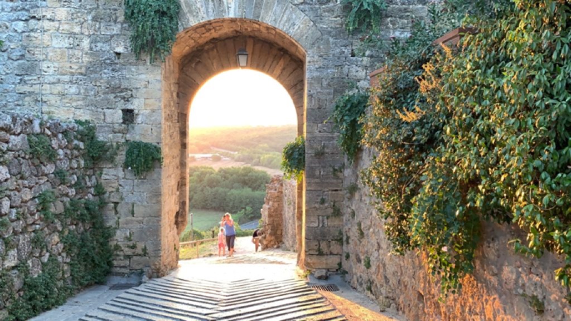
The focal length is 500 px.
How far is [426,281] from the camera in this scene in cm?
443

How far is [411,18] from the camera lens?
7578 mm

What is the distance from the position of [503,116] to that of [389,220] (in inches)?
95.4

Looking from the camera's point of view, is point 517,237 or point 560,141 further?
point 517,237

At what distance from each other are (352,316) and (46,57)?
221 inches

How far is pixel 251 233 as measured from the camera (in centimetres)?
2298

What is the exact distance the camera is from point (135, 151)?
23.9 feet

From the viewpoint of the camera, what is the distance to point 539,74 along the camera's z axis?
2.62 m

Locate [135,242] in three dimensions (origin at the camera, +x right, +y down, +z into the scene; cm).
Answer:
(-222, 122, 741)

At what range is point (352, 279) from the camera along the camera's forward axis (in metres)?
7.00

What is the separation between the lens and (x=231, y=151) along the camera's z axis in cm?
5106

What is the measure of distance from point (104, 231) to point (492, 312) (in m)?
5.62

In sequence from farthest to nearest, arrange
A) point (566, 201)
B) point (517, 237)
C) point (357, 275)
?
point (357, 275)
point (517, 237)
point (566, 201)

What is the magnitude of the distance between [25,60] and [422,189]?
6.19m

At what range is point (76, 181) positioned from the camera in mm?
6711

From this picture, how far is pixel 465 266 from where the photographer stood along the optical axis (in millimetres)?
3549

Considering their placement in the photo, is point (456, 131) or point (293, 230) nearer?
point (456, 131)

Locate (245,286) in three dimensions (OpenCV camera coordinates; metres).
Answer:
(-0.54, 1.73, 6.83)

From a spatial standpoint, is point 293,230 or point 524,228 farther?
point 293,230

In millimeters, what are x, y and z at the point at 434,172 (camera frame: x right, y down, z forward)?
(1102, 89, 3693)

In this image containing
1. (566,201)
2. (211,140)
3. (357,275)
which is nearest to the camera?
(566,201)

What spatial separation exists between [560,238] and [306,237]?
5.34 metres

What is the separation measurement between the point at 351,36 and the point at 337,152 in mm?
1771
